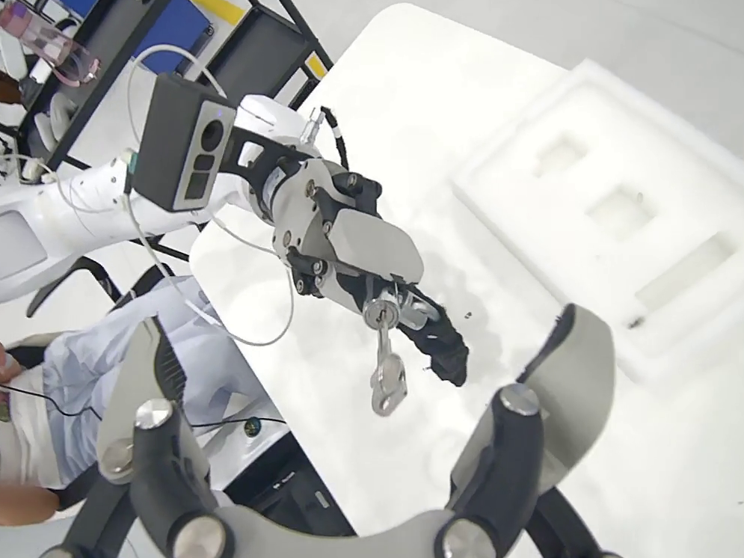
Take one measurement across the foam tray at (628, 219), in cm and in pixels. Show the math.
True size: about 21.7 cm
Edges: (553, 295), (712, 141)
Size in pixels = sqrt((712 - 553)^2 + (295 - 141)^2) = 221 px
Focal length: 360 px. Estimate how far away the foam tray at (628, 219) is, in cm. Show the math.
Depth = focal length * true size / size in pixels = 360 * 21.7 / 221 = 35.3 cm
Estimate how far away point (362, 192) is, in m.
0.223
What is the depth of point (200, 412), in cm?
72.9
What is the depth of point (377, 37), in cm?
57.4
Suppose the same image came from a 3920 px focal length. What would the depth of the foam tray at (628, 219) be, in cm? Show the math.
Depth = focal length * true size / size in pixels = 3920 * 21.7 / 221 = 384.9 cm
